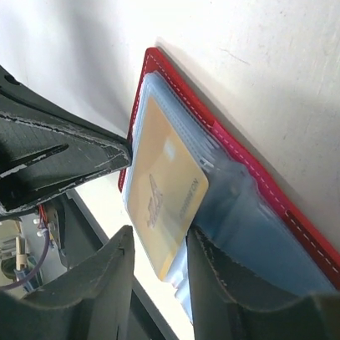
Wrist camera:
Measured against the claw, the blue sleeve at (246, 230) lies right.
